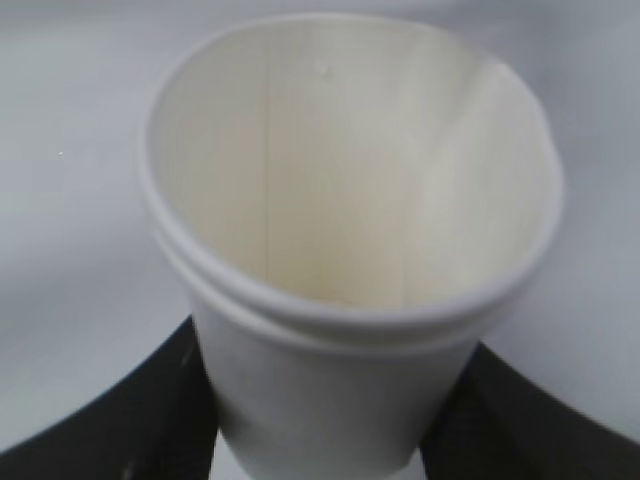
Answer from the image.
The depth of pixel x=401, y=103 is 4in.
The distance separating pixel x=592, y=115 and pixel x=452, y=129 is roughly 8in.
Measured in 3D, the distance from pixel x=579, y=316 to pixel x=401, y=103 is 5in.
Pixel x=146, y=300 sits 8in from the camera.
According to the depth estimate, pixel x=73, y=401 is 7in from the camera.
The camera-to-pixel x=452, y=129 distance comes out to 4in.
